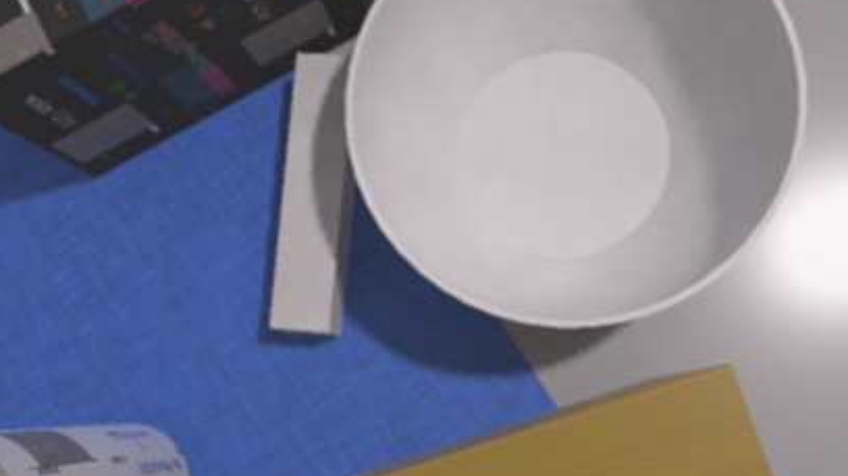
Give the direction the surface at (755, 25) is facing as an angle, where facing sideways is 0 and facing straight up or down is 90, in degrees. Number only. 13
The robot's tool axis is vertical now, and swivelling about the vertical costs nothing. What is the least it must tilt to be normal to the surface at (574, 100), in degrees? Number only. 0
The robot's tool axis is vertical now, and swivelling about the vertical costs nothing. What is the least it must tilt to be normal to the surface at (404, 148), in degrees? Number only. 58
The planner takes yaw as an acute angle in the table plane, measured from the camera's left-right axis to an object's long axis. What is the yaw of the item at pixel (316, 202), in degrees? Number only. 85
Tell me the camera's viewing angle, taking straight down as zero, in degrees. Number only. 12
